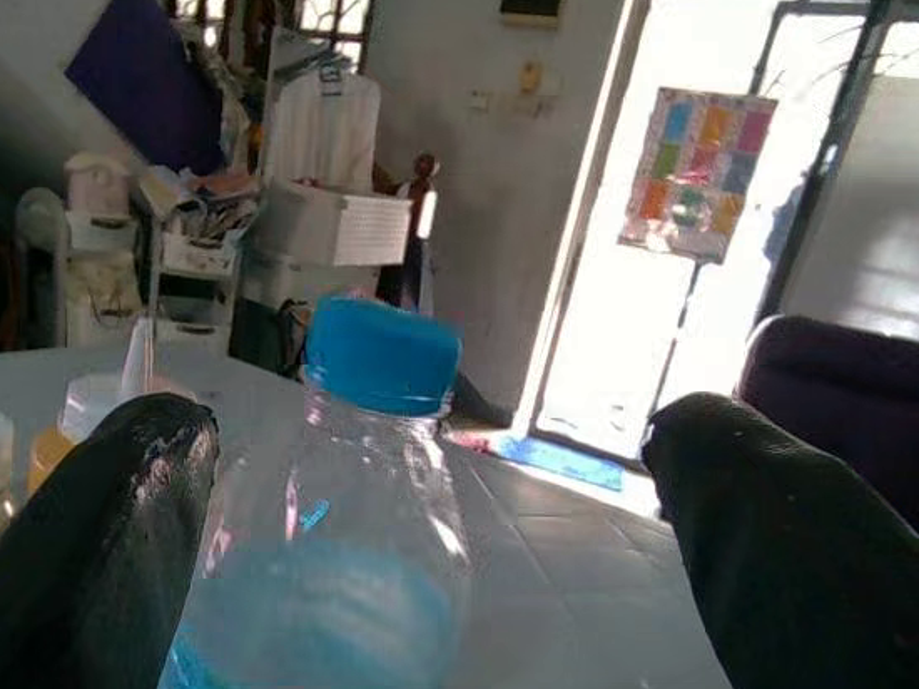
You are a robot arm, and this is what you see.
Q1. Looking at the blue cap, how wide is it?
A1. about 0.021 m

Q2. Report the longest visible dimension of the blue cap.
A2. about 0.030 m

Q3. How far would I have to move to get from the blue cap seen at (386, 358) to the blue-capped bottle seen at (314, 643) in a straight line?
A3. about 0.055 m

